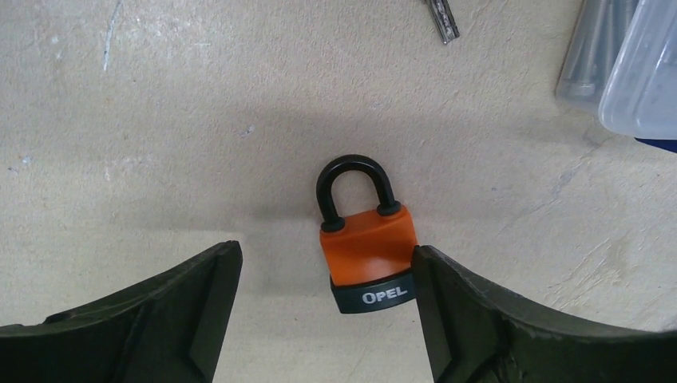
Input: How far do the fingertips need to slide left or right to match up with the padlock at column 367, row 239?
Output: Right by 1.9 cm
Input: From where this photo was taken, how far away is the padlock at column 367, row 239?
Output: Roughly 15.4 cm
